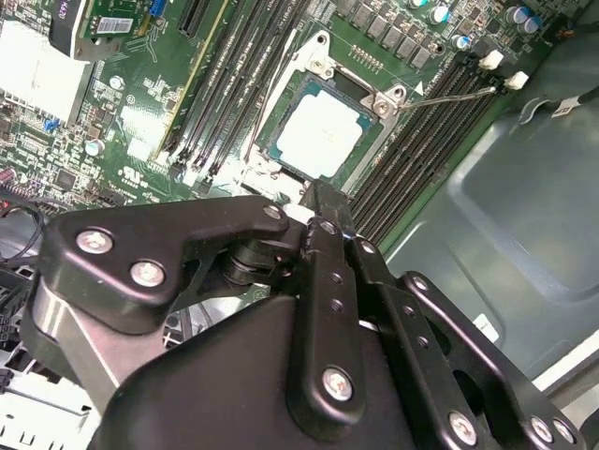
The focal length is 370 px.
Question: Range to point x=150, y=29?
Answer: 0.212m.

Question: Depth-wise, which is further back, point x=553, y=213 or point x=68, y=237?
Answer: Point x=553, y=213.

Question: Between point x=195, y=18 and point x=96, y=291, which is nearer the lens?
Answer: Point x=96, y=291.

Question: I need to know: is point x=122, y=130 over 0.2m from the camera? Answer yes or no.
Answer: Yes.

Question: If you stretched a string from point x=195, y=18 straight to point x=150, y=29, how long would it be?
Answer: 0.031m.

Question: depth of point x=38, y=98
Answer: 0.220m.

